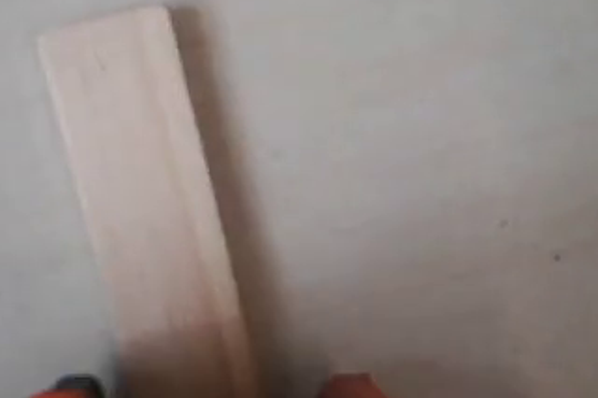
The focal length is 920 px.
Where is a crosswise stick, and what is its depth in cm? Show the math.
Location: (116, 75)
Edges: (123, 374), (248, 343)
Apparent span = sqrt((248 - 123)**2 + (374 - 343)**2) = 129 px
Physical span ~ 1.8 cm
Depth = focal length * physical span / apparent span = 920 * 1.8 / 129 = 12.8 cm
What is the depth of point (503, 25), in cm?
12.8
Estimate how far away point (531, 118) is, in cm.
12.9
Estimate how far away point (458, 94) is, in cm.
12.9
